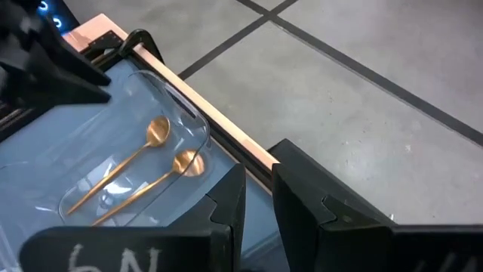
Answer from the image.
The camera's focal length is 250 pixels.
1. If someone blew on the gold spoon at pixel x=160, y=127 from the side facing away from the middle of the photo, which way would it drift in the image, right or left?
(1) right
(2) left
1
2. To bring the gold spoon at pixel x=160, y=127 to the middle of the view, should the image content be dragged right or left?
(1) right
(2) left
1
